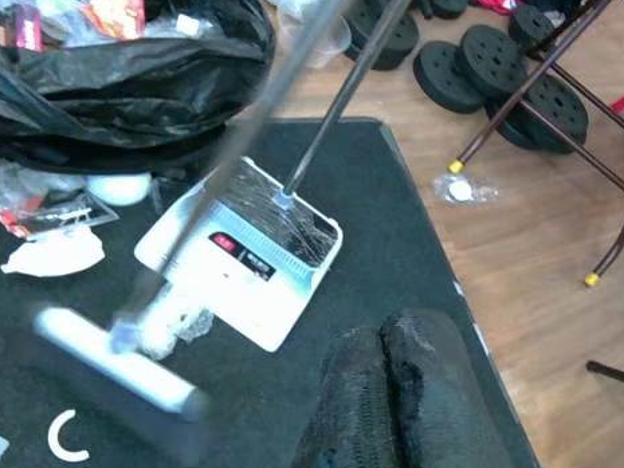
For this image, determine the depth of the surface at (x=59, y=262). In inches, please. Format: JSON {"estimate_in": 28.5}
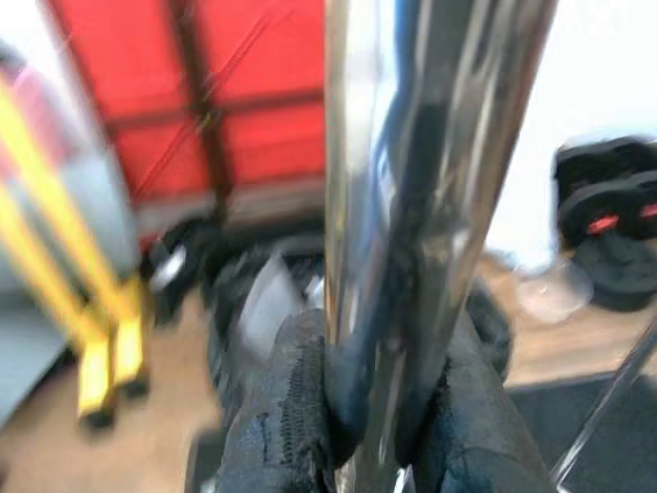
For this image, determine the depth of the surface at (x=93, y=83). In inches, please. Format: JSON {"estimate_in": 35.2}
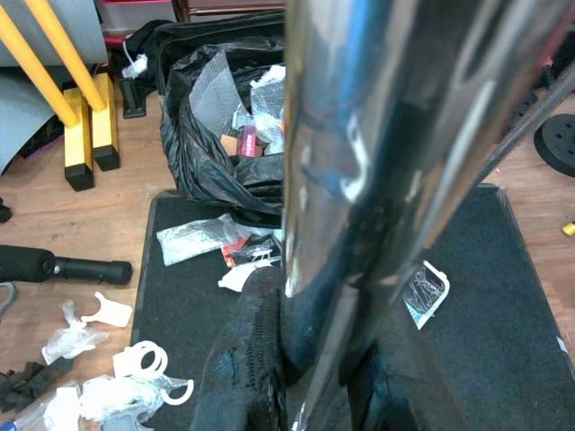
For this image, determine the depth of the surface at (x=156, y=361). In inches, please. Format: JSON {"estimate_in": 27.4}
